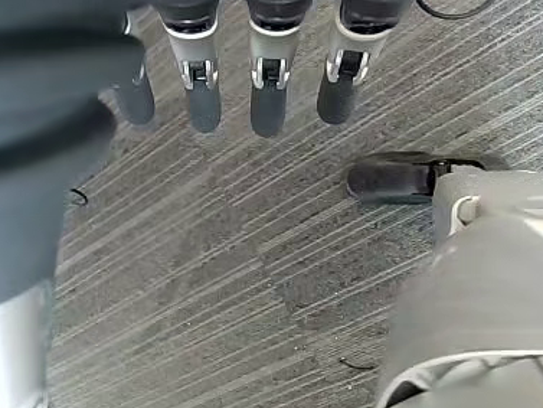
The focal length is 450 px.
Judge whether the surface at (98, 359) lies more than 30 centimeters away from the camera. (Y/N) Y.
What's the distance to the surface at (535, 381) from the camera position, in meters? 0.141 meters.
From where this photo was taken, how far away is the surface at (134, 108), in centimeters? 17.2 centimeters.
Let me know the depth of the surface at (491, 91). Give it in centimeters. 59.9 centimeters.
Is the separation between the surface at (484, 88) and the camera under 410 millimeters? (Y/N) N.
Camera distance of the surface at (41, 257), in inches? 2.6 inches.
